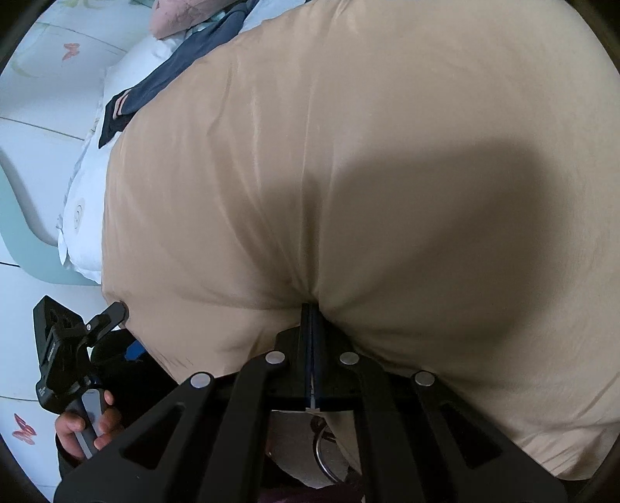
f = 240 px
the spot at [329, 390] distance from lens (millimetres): 65
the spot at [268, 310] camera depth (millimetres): 115
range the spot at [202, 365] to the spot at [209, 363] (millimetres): 7
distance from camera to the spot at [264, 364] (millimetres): 72
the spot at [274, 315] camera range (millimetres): 115
